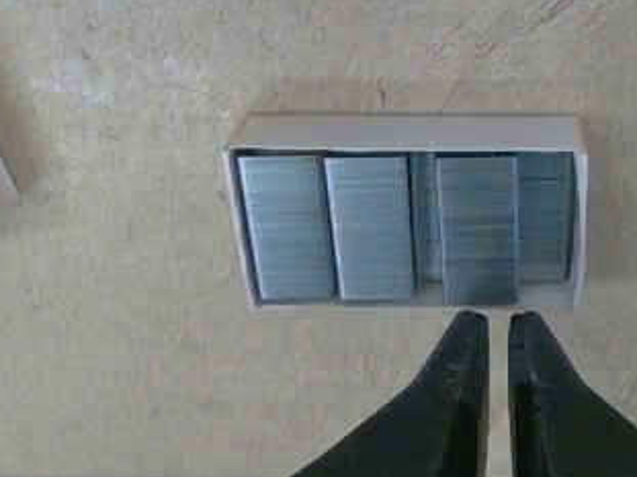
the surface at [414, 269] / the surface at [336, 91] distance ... 3.1 cm
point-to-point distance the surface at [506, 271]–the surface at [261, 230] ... 4.0 cm
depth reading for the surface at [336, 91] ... 14.5 cm
